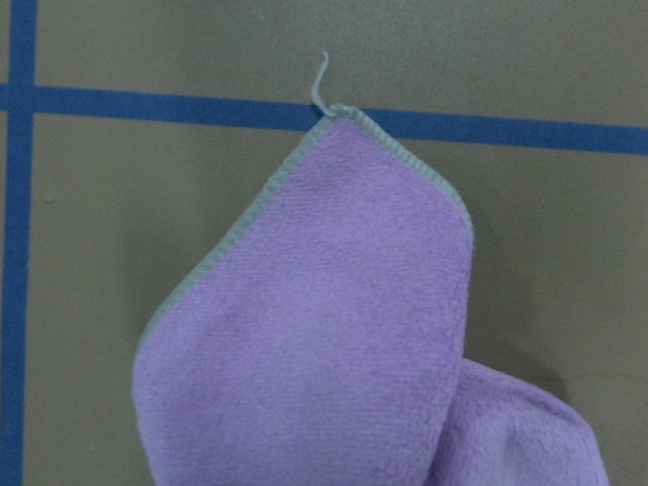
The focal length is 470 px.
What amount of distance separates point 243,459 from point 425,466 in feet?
0.194

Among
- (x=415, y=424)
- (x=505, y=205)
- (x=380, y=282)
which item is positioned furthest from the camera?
(x=505, y=205)

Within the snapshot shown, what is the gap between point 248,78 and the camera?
17.6cm

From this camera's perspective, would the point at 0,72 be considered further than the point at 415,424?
Yes

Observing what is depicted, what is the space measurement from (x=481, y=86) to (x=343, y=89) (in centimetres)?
5.1

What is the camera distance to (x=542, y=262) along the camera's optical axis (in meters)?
0.179

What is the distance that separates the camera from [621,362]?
181 millimetres

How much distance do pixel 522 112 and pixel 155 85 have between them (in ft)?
0.450

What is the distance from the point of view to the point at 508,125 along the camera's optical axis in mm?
175

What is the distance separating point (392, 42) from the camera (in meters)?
0.174

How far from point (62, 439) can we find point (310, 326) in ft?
0.377

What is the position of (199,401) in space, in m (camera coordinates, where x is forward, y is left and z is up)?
(0.160, 0.042, -0.054)

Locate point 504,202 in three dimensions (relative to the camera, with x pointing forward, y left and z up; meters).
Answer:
(0.178, -0.068, 0.015)

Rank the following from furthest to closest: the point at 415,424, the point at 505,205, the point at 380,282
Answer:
the point at 505,205
the point at 380,282
the point at 415,424

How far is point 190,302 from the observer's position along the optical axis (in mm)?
171

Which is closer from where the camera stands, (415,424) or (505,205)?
(415,424)

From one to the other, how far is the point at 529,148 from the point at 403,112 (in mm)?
49

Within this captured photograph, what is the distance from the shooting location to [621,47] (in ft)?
0.564

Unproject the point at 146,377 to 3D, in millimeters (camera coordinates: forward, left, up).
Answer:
(163, 61, -47)

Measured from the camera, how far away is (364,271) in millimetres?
162

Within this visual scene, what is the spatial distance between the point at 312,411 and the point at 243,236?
6.8 cm

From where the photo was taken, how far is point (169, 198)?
180mm
